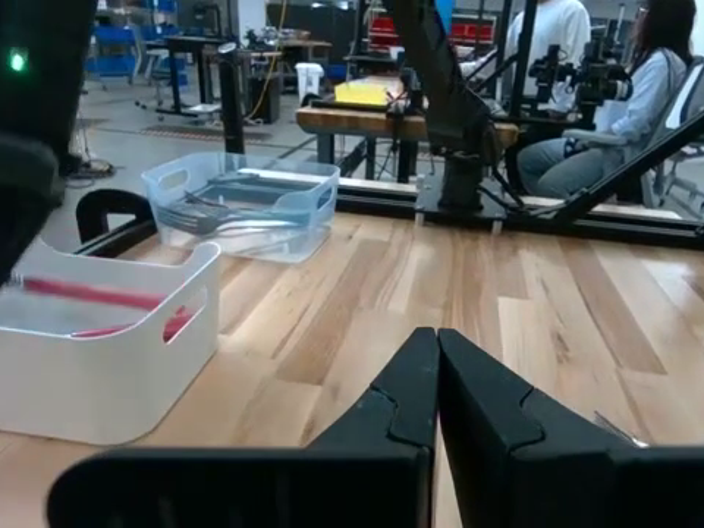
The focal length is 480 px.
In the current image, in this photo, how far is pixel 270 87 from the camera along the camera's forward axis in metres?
5.592

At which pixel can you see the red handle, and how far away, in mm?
(91, 294), 396 mm

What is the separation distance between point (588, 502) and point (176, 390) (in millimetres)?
323

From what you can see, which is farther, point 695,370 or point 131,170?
point 131,170

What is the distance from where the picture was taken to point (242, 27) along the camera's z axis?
5.318 m

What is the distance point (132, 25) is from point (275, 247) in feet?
20.567

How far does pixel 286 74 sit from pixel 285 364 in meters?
5.906

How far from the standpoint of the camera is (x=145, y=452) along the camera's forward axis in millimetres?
36

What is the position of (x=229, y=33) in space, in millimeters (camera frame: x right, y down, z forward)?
(-1300, -2476, 5225)

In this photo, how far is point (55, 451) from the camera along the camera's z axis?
0.290 m

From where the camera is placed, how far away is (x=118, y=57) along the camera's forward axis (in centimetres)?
588.8

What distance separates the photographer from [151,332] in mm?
280

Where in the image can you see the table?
(511, 316)

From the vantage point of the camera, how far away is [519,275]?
518mm

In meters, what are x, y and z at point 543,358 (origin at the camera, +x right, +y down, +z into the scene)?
(0.158, 0.078, 0.377)

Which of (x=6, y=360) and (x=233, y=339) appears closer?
(x=6, y=360)

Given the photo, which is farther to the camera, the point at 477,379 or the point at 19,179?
the point at 19,179

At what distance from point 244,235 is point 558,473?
0.519 meters

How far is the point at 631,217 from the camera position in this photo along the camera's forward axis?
25.81 inches
